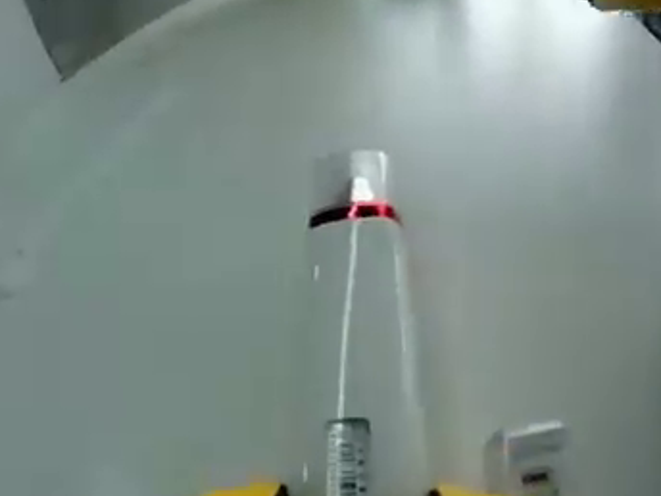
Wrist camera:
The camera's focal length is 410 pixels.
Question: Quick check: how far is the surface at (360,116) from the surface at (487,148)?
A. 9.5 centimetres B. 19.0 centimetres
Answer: A

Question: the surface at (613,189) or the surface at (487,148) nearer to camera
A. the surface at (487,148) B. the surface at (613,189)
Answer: B

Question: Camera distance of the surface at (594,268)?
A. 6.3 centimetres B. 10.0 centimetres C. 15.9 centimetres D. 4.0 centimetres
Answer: C

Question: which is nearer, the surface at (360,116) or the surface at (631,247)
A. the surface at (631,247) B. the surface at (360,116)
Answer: A

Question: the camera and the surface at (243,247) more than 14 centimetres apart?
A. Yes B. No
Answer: A

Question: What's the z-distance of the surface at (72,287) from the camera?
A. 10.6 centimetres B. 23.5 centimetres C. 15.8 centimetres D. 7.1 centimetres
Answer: B

